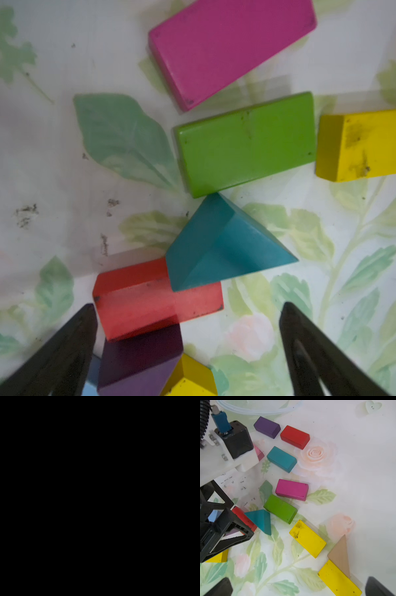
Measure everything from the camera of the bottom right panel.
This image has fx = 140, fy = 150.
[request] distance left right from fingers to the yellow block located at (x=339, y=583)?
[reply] The left/right displacement of the yellow block located at (x=339, y=583) relative to the tool tip is 0.060m to the right.
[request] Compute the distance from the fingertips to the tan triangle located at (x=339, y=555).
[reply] The distance from the fingertips to the tan triangle located at (x=339, y=555) is 0.120m.
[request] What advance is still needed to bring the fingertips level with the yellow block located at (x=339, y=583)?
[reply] Counting only the direction the gripper points, the yellow block located at (x=339, y=583) is ahead of the jaw tips by 0.069m.
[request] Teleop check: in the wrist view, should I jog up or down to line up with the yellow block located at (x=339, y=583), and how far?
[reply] Viewed through the wrist-mounted camera, the yellow block located at (x=339, y=583) is displaced vertically from the gripper's boresight by 0.098m down.
